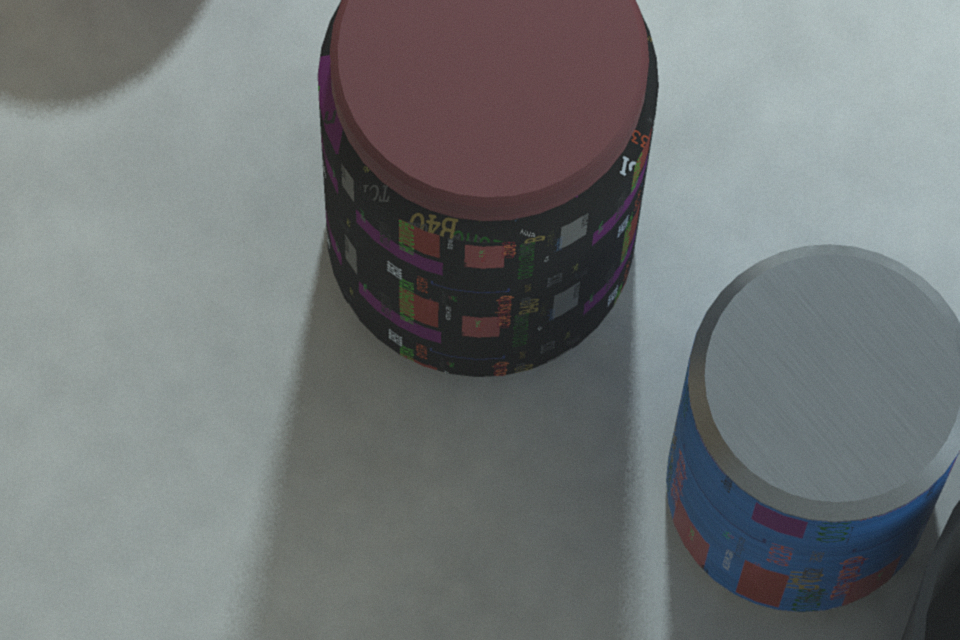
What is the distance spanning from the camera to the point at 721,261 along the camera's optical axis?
4.121 feet

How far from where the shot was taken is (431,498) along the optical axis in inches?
48.61

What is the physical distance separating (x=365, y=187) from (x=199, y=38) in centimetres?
16.4

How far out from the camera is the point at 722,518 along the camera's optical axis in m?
1.17

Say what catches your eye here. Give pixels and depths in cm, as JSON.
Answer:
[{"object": "jar", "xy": [484, 171], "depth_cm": 110.6}]

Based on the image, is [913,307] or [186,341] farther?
[186,341]

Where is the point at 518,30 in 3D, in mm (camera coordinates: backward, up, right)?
(-1117, 73, 10)

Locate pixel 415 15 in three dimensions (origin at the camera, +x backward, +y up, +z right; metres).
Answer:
(-1.118, 0.077, -0.016)

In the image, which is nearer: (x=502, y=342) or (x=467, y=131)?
(x=467, y=131)

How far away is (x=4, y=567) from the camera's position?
122.7cm

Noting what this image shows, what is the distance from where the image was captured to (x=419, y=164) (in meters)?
1.11

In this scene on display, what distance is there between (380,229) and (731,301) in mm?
92

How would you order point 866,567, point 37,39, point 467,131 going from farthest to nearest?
point 37,39
point 866,567
point 467,131

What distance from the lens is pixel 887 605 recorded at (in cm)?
122.8

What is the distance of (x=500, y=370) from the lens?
1.23 metres

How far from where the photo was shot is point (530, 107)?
1111mm

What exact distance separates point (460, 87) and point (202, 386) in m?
0.17

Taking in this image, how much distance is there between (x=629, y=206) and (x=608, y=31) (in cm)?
6.2
